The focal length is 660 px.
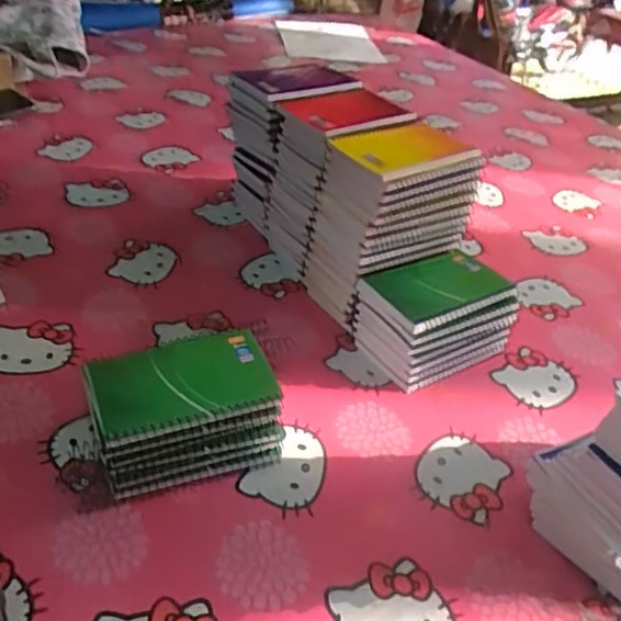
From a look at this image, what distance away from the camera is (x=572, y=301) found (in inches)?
30.10

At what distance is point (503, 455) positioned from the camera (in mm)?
563

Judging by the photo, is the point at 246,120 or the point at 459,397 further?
the point at 246,120

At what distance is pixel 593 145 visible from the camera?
119.9cm

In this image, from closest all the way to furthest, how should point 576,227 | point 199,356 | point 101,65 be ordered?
point 199,356 → point 576,227 → point 101,65

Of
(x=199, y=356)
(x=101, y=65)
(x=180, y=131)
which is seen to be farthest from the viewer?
(x=101, y=65)

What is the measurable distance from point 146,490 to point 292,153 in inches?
15.40

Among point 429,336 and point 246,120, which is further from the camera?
point 246,120

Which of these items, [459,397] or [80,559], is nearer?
[80,559]

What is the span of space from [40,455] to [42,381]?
0.087m

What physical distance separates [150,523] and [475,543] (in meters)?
0.239

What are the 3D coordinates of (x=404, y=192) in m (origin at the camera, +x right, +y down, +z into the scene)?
(0.085, -0.107, 0.599)

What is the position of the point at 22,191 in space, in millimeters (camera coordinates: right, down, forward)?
(-373, -154, 853)

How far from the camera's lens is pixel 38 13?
108.8cm

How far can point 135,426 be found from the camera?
45.7 centimetres

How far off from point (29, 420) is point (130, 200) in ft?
1.272

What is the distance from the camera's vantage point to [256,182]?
79.3cm

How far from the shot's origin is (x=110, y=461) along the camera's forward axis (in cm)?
45.7

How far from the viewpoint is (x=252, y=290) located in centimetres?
71.9

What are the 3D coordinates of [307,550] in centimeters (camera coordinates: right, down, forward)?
(-0.2, 17.1, 46.7)

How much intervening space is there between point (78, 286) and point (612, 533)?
540 mm

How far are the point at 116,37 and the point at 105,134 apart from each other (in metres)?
0.410

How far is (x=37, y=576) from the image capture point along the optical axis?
1.431 ft
